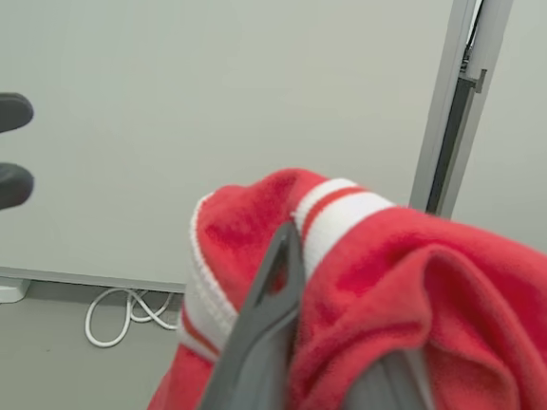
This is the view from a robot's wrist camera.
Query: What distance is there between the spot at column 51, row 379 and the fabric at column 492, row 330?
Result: approximately 805 mm
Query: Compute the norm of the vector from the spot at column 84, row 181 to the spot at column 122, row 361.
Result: approximately 298 mm
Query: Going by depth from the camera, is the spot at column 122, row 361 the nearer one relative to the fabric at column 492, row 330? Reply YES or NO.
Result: NO
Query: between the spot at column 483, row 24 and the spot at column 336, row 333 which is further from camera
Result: the spot at column 483, row 24
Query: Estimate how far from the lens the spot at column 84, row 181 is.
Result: approximately 770 mm
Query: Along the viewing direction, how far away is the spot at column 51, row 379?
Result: approximately 739 mm
